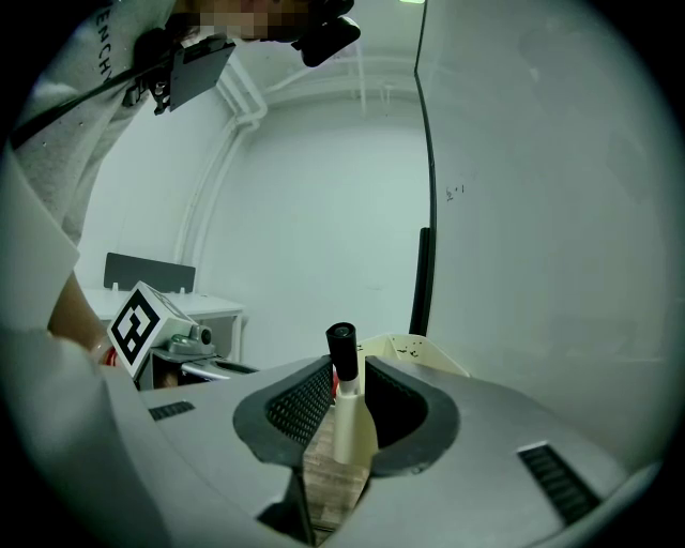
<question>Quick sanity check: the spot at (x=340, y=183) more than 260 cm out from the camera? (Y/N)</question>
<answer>N</answer>
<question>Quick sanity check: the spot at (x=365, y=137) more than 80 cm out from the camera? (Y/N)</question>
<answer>Y</answer>
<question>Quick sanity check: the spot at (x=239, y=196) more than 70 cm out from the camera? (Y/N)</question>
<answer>Y</answer>
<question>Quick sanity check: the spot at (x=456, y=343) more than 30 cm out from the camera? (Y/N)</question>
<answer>N</answer>
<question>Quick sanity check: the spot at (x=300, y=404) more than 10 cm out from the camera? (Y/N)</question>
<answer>N</answer>
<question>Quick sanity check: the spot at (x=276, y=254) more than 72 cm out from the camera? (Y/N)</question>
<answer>Y</answer>
